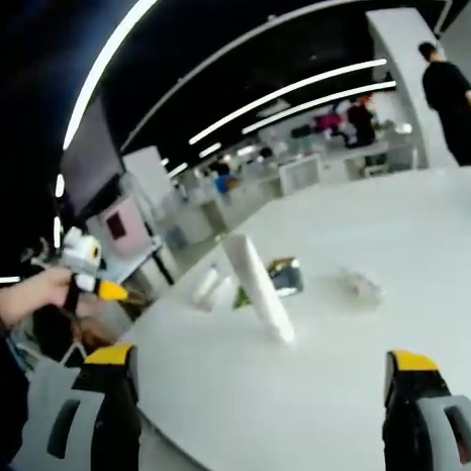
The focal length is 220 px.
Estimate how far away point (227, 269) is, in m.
0.65
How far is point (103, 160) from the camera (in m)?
0.55
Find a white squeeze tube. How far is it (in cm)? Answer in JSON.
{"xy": [248, 267], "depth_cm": 26.3}
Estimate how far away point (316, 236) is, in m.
0.61
